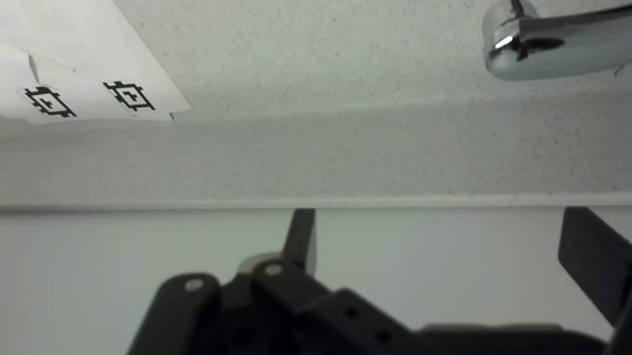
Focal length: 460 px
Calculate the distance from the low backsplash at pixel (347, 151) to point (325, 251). approx. 0.092 m
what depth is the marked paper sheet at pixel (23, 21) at approx. 0.416 m
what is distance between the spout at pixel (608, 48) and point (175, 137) approx. 0.399 m
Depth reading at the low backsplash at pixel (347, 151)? approx. 0.386 m
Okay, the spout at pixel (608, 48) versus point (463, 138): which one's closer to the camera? the spout at pixel (608, 48)
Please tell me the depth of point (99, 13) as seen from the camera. approx. 0.389 m
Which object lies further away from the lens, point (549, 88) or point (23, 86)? point (23, 86)
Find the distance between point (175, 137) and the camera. approx. 0.473 m
